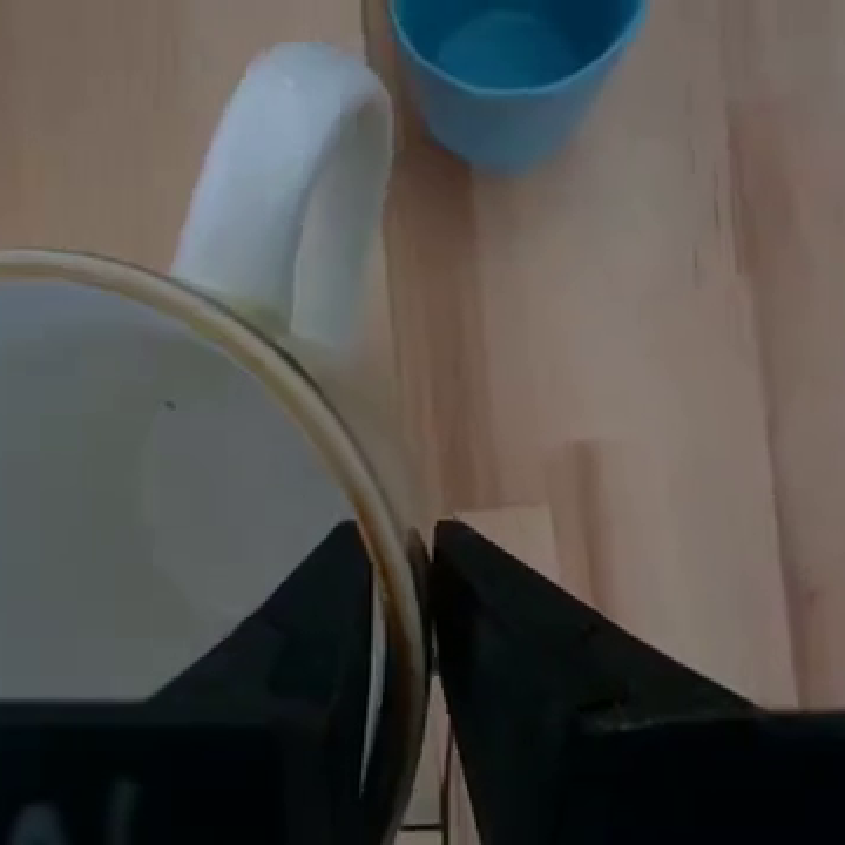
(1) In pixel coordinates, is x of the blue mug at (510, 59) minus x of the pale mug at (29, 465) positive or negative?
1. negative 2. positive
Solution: 2. positive
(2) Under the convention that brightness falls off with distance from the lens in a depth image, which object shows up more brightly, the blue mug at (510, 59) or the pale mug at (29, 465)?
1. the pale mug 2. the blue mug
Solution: 1. the pale mug
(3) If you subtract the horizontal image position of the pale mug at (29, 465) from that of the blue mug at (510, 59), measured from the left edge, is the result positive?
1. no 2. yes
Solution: 2. yes
